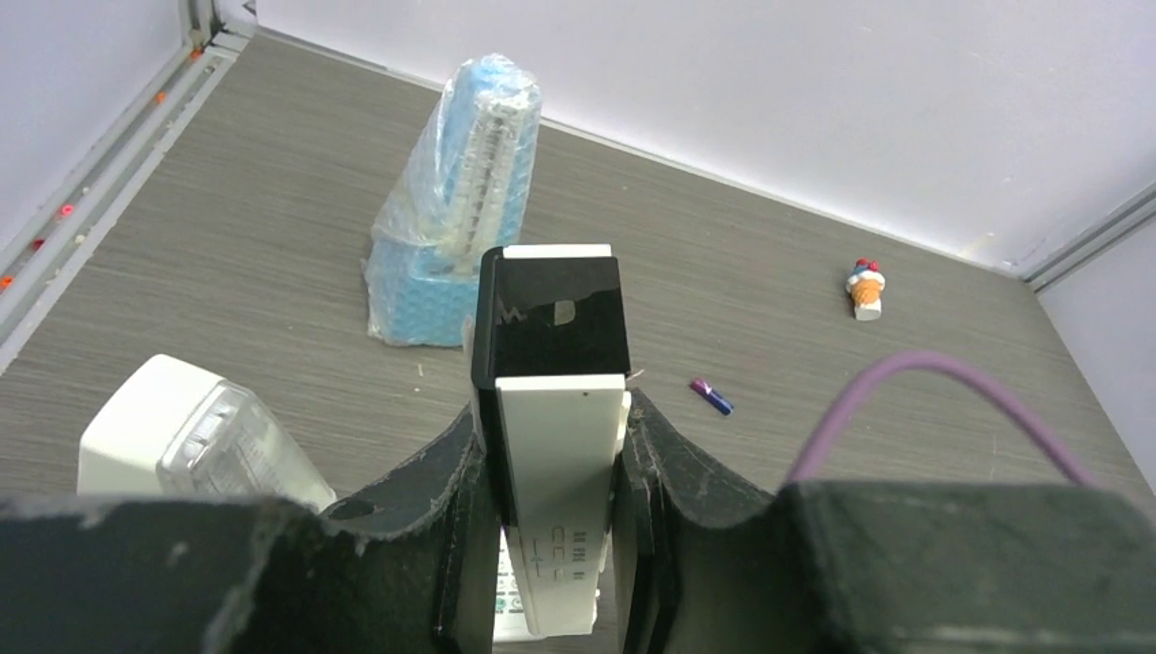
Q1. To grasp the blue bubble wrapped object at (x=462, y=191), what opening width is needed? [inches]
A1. Approximately 3.5 inches

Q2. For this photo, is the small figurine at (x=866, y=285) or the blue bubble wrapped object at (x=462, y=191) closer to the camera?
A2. The blue bubble wrapped object

